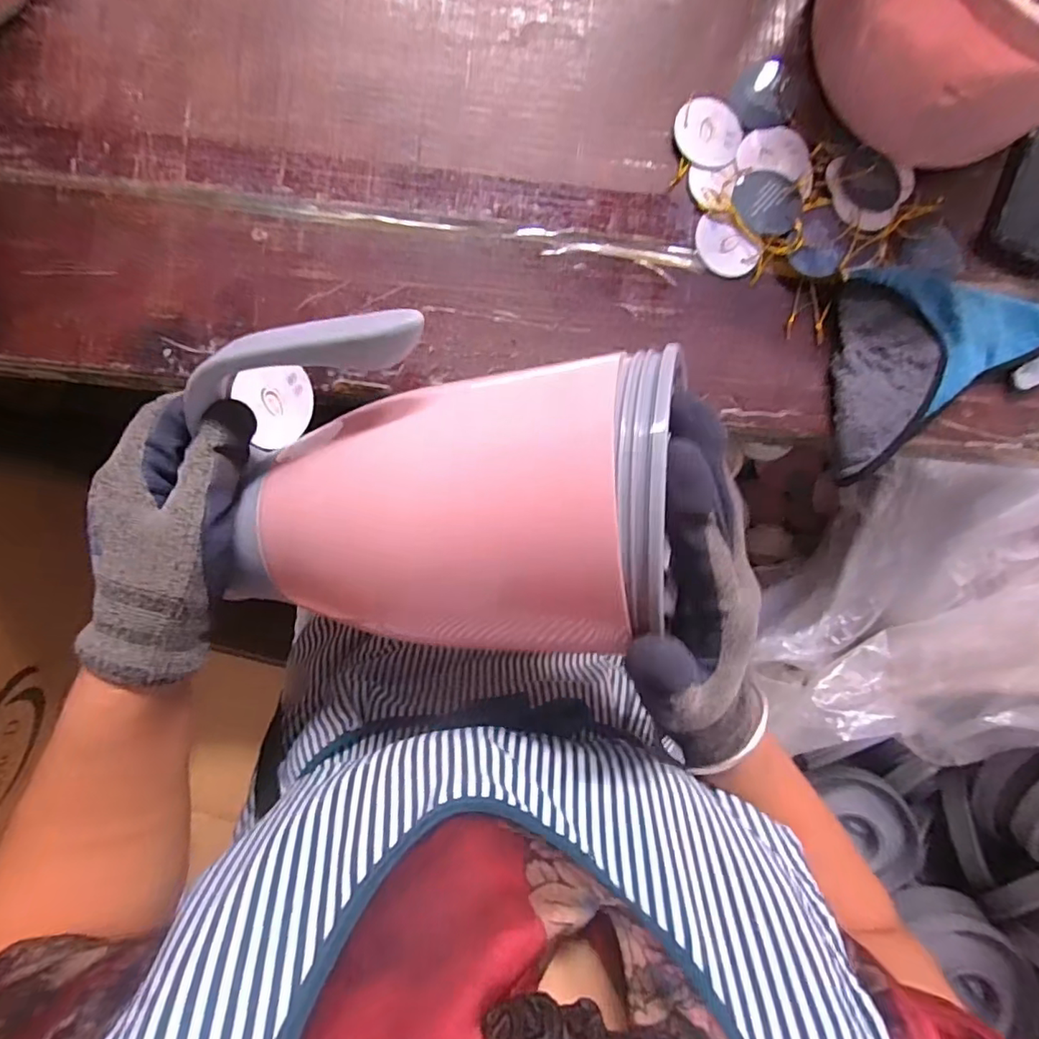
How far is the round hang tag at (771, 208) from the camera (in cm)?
42.1
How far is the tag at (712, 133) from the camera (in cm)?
41.9
